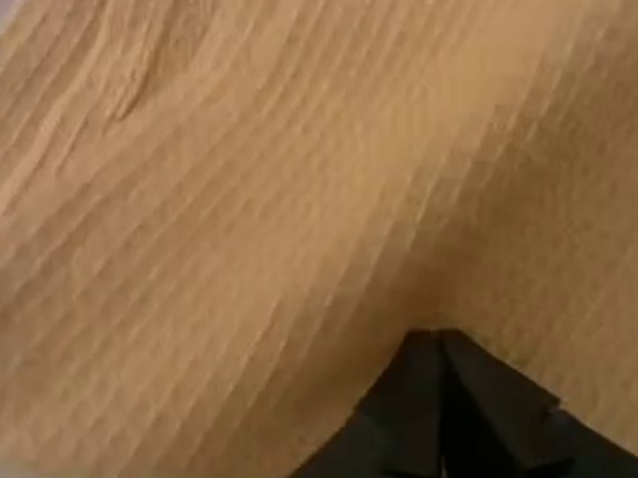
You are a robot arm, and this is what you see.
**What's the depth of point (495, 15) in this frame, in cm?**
About 10.5 centimeters.

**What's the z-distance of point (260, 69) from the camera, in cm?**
About 11.5 centimeters.

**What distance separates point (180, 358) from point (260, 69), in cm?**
About 5.6 centimeters.

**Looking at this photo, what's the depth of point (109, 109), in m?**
About 0.117 meters.

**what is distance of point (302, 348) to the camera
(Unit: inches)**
About 4.1 inches.

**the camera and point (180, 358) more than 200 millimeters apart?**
No.

